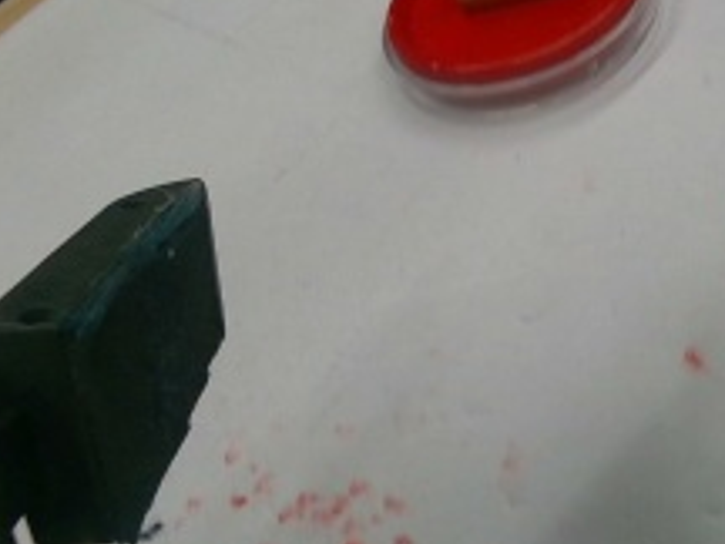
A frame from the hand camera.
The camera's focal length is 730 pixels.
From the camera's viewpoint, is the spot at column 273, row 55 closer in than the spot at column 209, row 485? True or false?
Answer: False
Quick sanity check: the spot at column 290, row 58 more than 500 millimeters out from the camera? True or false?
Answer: False
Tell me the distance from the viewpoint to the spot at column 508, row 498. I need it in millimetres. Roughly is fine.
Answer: Roughly 138 millimeters
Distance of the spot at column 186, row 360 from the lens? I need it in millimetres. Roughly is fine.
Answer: Roughly 99 millimeters
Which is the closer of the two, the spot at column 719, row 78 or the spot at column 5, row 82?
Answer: The spot at column 719, row 78
